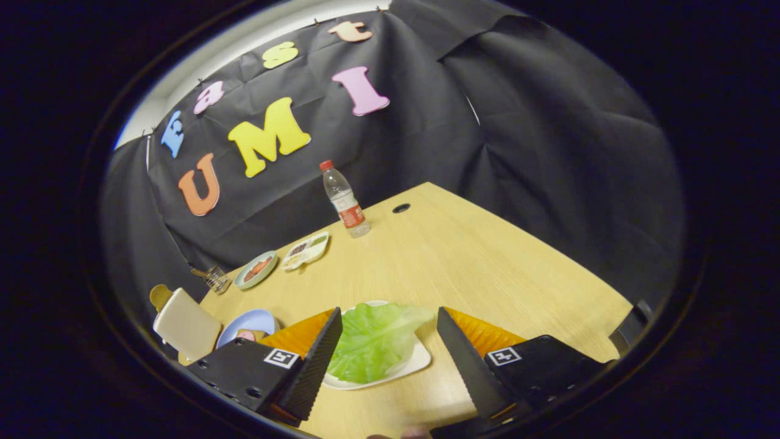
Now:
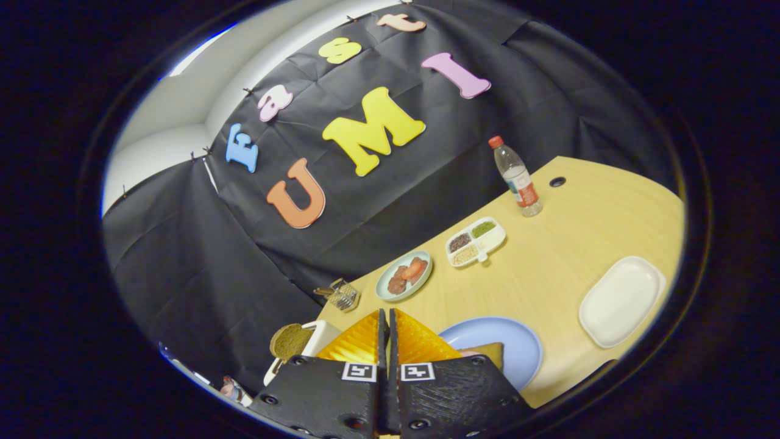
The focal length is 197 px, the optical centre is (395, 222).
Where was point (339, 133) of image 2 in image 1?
[241, 136]
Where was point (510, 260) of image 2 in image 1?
[312, 272]
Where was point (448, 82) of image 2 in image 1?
[348, 97]
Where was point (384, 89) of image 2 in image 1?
[288, 99]
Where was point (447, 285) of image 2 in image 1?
[273, 283]
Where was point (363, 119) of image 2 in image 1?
[262, 126]
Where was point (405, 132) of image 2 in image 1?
[292, 142]
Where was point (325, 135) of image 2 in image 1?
[230, 136]
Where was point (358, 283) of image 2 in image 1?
[234, 272]
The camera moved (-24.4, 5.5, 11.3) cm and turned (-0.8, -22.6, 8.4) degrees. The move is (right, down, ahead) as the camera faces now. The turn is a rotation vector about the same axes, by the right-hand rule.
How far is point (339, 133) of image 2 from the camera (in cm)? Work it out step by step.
Same point in image 1: (241, 136)
Lens distortion: too large to triangulate
Depth ≈ 74.0 cm
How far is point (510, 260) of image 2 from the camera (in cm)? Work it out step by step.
Same point in image 1: (312, 272)
Lens distortion: too large to triangulate
Depth ≈ 36.1 cm
